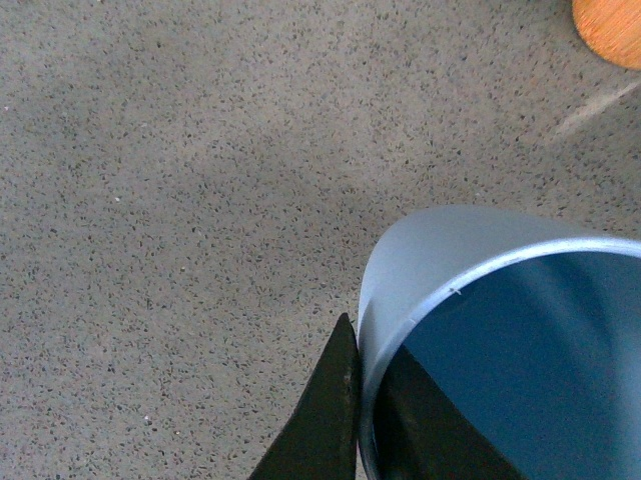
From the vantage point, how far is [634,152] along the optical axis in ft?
0.740

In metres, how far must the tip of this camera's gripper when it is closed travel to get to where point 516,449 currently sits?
0.067

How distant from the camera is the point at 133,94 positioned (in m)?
0.265

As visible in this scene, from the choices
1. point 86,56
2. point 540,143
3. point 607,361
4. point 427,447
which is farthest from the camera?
point 86,56

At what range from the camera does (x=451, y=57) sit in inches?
9.55

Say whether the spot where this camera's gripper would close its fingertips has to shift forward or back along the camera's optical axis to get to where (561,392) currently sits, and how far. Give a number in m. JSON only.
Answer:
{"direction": "forward", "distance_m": 0.022}

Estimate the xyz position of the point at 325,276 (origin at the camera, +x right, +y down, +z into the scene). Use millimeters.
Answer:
(3, 18, 240)

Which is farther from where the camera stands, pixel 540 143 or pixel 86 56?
pixel 86 56

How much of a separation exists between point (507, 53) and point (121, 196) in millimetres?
257

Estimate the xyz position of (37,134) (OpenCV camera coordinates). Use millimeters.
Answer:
(-192, -76, 269)

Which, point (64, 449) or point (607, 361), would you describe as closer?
point (607, 361)

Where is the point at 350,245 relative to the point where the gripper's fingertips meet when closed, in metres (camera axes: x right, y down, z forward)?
(0.009, -0.022, 0.138)

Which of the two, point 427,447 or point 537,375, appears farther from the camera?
point 537,375

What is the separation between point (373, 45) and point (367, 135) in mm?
59

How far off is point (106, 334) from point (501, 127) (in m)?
0.273

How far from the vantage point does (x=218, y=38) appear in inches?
10.32

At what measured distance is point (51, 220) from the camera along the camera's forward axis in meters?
0.262

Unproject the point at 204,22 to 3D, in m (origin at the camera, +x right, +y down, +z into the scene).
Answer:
(-0.077, -0.149, 0.264)

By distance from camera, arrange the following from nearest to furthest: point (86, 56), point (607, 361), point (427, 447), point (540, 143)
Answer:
point (427, 447) → point (607, 361) → point (540, 143) → point (86, 56)

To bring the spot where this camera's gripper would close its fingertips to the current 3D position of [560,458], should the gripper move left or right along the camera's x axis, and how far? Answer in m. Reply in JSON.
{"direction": "right", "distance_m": 0.060}

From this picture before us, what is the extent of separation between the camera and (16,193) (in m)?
0.267

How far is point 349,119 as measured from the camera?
0.247 metres

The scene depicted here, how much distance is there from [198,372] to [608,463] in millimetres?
204

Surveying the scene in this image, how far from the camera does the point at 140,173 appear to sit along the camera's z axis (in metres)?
0.258

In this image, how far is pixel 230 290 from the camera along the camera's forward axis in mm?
245

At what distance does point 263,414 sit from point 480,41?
10.25 inches

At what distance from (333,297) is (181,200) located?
114 mm
